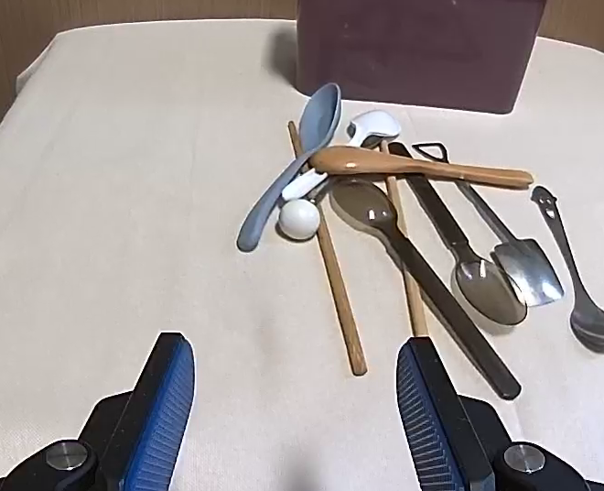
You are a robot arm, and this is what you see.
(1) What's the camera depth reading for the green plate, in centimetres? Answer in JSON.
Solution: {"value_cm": null}
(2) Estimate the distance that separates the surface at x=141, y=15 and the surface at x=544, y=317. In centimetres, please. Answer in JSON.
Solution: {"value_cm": 45.8}
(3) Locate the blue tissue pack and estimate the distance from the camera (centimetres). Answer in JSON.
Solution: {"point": null, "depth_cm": null}
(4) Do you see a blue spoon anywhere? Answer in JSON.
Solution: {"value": true}
